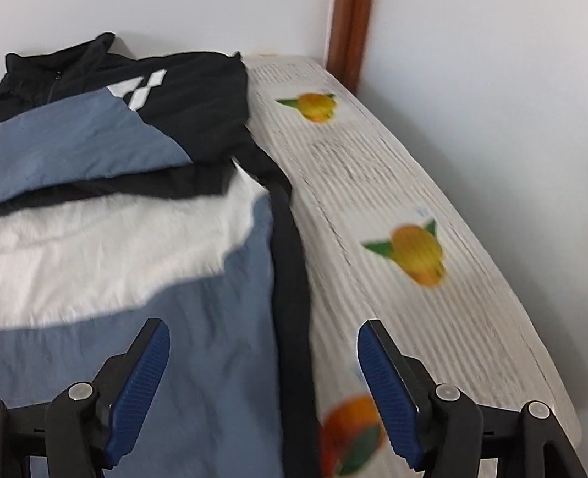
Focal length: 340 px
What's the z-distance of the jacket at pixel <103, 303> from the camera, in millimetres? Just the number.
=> 198
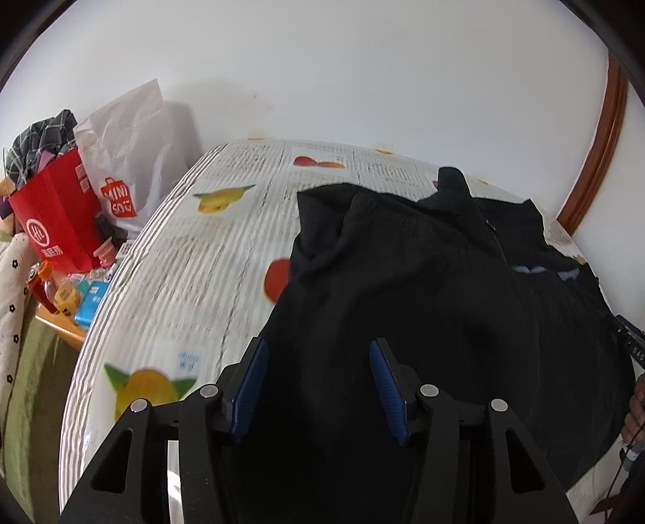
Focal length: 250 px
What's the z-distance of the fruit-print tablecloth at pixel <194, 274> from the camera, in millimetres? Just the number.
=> 206
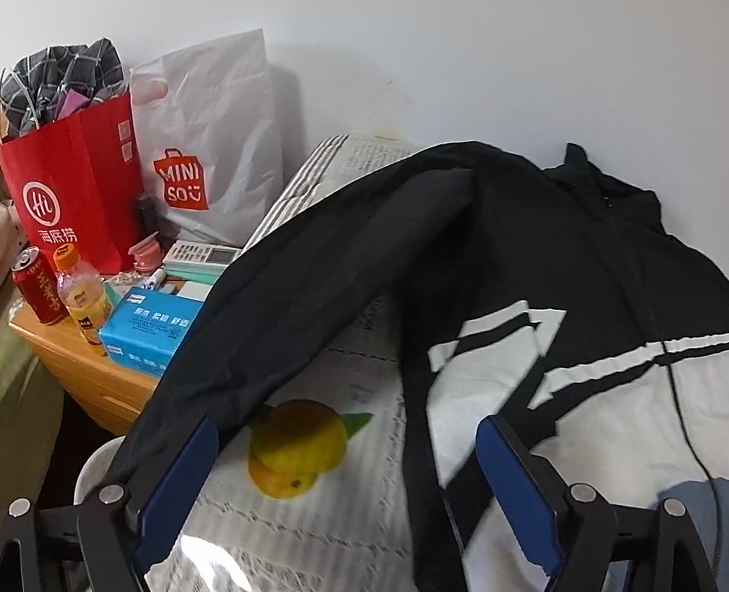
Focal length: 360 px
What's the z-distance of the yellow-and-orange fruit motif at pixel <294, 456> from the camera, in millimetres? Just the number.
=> 181
